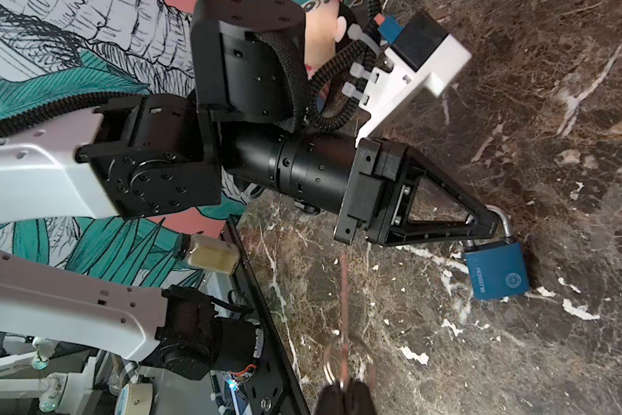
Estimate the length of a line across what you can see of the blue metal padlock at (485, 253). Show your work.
True size ≈ 3.9 cm
Opposite edges: (466, 258), (520, 247)
Size in the image = √((520 − 466)² + (258 − 247)²) = 55 px
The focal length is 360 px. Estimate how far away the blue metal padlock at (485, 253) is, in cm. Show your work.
Distance from the camera = focal length × true size ÷ size in the image = 360 × 3.9 ÷ 55 = 25.5 cm
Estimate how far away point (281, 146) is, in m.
0.256
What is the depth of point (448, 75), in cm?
23.1
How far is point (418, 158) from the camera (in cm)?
23.9
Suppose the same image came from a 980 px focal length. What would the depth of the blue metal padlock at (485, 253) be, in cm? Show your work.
Distance from the camera = focal length × true size ÷ size in the image = 980 × 3.9 ÷ 55 = 69.5 cm
